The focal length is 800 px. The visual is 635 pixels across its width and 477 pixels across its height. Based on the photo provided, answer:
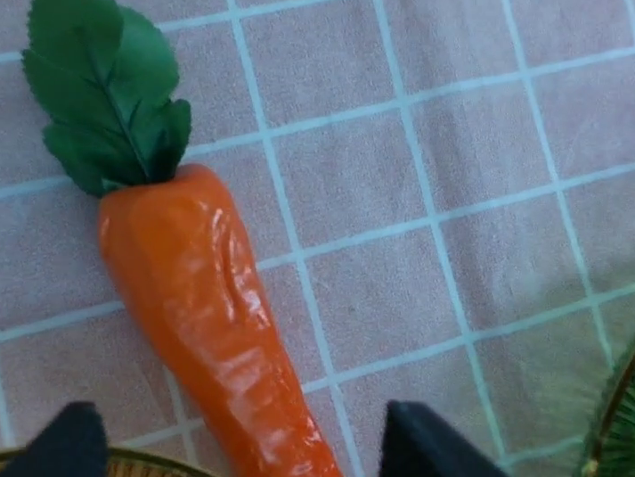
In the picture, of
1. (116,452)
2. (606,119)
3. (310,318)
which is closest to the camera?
(116,452)

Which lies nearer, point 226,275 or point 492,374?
point 226,275

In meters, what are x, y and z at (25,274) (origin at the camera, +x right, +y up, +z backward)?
(-0.088, -0.011, -0.234)

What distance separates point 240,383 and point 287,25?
0.126m

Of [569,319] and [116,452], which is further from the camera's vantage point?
[569,319]

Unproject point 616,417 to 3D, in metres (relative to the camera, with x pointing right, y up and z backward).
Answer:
(0.092, -0.056, -0.261)

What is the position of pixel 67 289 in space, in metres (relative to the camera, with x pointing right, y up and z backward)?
(-0.076, -0.015, -0.237)

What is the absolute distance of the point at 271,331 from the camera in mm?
228

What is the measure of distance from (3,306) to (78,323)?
0.023m

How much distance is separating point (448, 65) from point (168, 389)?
0.150m

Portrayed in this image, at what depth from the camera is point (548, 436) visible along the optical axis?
27.6 centimetres

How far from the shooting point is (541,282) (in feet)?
0.941

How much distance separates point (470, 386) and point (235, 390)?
0.088 metres

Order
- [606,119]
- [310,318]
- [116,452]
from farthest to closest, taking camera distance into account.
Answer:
[606,119], [310,318], [116,452]

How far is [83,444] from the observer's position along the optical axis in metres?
0.100

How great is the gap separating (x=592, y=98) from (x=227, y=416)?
0.182 metres

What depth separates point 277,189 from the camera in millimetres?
264

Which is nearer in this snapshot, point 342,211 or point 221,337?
point 221,337

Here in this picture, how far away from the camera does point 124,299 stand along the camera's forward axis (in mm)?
223

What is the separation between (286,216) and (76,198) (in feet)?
0.222

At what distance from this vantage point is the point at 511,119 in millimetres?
296

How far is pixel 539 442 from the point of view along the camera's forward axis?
275mm

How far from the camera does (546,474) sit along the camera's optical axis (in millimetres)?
273
